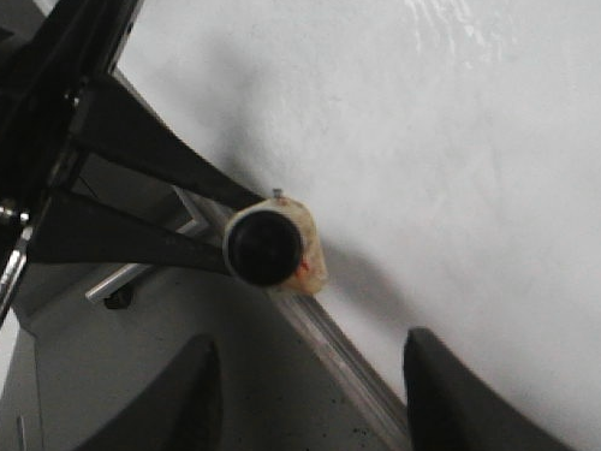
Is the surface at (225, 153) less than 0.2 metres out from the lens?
Nope.
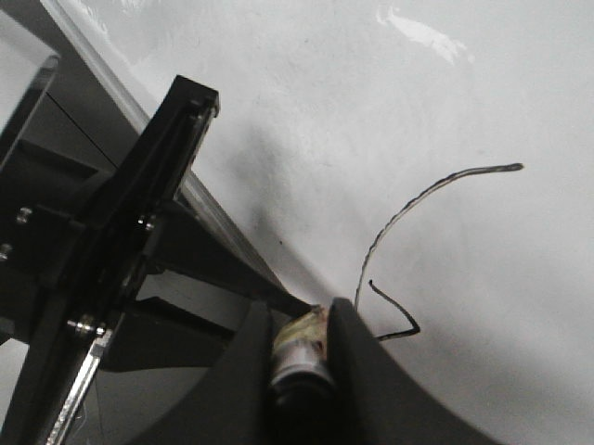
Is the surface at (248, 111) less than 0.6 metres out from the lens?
Yep.
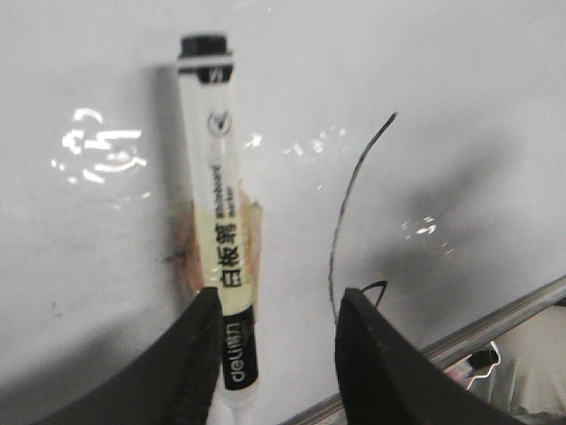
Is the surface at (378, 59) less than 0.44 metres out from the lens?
Yep.
